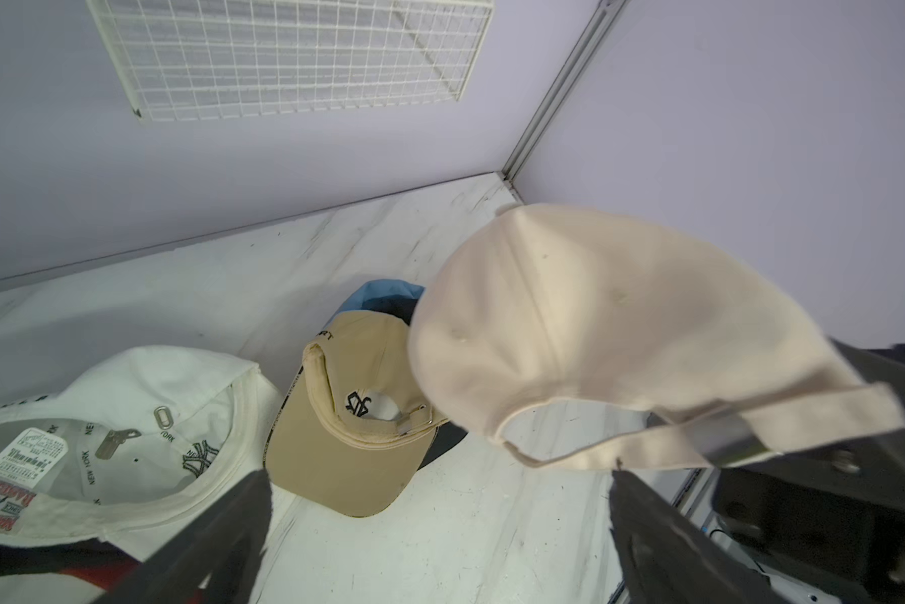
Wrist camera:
Operator: One person says the cream strap at (816, 419) is left of the baseball cap at (578, 304) in the camera view; another says right. Which word did the correct person use: right or left?
Robot: right
Operator: A tray lid slides in from the camera's right side. Which is hidden first: the cream strap at (816, 419) or the baseball cap at (578, 304)?
Robot: the cream strap
Operator: If this picture were rotated 90 degrees counterclockwise, which of the cream strap at (816, 419) or the baseball cap at (578, 304) would be further left?
Robot: the baseball cap
